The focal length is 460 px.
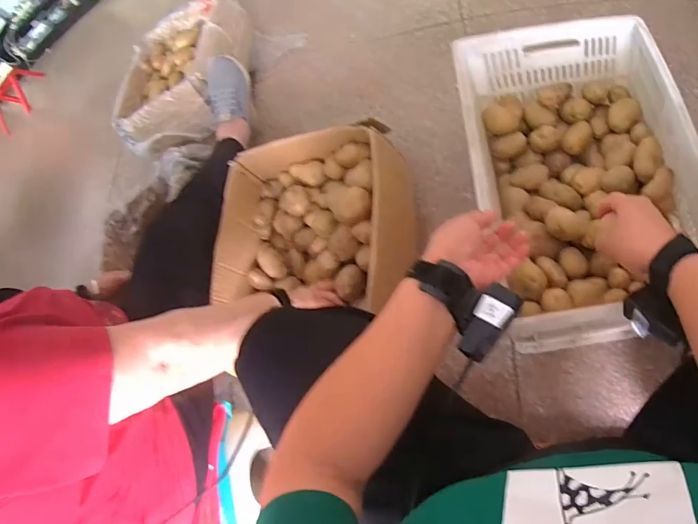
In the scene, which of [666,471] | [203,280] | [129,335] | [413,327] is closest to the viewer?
[666,471]

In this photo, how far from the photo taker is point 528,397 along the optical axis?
0.701m

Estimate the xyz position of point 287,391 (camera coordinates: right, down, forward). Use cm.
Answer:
(-6.7, 13.3, 46.6)

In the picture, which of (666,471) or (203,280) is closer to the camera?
(666,471)

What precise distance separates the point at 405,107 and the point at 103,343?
2.633 feet

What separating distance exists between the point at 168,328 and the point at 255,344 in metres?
0.113

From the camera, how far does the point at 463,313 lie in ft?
1.294

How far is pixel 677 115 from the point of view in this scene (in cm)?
48.4

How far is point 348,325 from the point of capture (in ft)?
1.601

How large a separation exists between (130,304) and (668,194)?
903 mm

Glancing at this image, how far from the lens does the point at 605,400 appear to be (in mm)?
640

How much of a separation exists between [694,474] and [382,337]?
0.265 m

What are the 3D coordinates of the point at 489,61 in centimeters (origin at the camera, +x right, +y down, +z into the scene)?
(21.2, -33.5, 67.8)

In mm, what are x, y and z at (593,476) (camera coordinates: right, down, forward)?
(161, 143, 253)

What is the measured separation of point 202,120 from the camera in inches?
46.62

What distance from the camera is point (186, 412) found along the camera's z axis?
59.4 cm

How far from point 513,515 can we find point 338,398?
6.41 inches

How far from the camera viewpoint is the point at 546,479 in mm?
265

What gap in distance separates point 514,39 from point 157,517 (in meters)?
0.864

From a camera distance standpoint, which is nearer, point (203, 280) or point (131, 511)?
point (131, 511)

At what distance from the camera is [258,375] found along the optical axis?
47.0 centimetres

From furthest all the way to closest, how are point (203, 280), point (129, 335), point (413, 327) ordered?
point (203, 280), point (129, 335), point (413, 327)
